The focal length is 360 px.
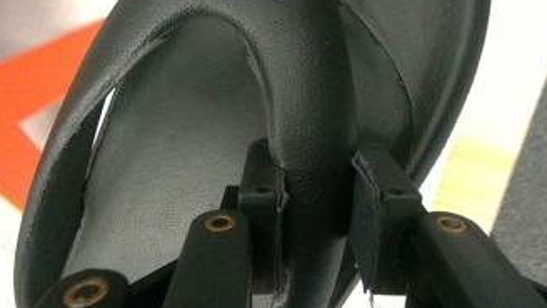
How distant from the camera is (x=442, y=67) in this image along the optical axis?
98mm

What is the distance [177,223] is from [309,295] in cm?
5.8

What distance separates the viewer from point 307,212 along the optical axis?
0.277ft

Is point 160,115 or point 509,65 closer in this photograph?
point 160,115

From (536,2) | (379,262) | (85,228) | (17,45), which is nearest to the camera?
(379,262)

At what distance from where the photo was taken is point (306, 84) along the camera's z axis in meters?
0.078

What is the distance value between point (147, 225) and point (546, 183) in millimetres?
883

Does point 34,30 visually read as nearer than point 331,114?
No

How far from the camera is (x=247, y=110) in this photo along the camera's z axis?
11.5cm

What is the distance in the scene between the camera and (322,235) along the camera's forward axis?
8.6 cm

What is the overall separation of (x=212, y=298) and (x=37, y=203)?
80 mm

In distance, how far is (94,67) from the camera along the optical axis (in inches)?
3.57

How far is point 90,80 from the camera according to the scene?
0.301ft

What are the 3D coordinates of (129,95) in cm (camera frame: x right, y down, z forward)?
(-4.8, -1.9, 12.0)

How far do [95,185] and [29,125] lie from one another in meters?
0.153

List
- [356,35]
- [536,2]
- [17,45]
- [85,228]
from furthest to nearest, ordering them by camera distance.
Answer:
[17,45] → [536,2] → [85,228] → [356,35]

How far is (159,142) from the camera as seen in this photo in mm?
123

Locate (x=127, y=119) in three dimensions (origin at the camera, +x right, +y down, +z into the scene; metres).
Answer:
(-0.049, -0.012, 0.123)

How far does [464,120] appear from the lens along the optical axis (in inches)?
9.02

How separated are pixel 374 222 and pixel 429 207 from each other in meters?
0.165

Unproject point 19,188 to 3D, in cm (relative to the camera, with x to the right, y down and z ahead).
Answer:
(-14.3, 2.0, 20.5)

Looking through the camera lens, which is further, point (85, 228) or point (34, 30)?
point (34, 30)

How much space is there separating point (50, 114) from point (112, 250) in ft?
0.501
